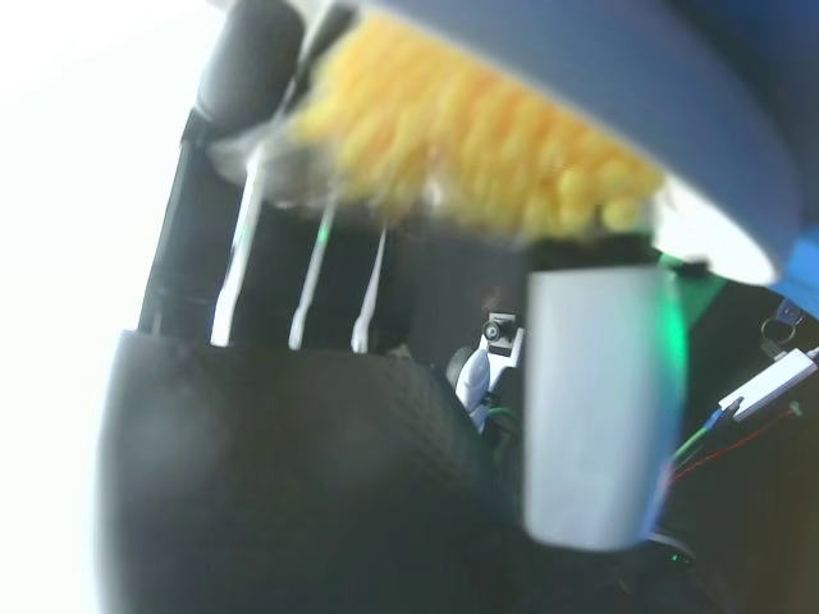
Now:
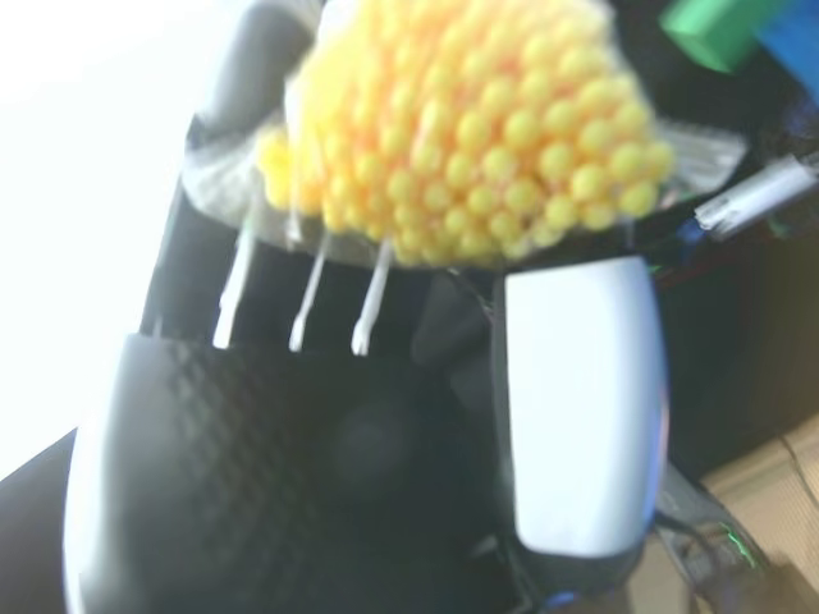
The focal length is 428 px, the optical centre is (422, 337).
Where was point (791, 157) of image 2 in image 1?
[800, 352]
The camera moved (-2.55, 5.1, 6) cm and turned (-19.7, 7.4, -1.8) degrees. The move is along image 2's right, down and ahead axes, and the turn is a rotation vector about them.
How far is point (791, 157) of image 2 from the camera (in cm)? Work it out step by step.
Same point in image 1: (800, 352)
Lens distortion: too large to triangulate
Depth by eye ~ 42.4 cm
